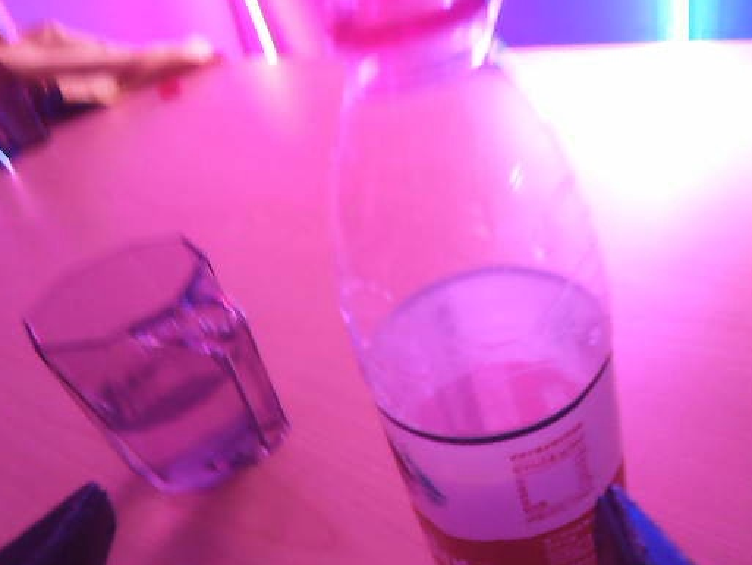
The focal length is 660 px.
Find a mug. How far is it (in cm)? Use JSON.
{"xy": [163, 363], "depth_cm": 27.7}
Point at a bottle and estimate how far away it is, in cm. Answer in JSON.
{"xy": [484, 339], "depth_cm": 14.8}
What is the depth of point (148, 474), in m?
0.324
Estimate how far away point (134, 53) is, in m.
1.016
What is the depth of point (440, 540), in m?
0.189
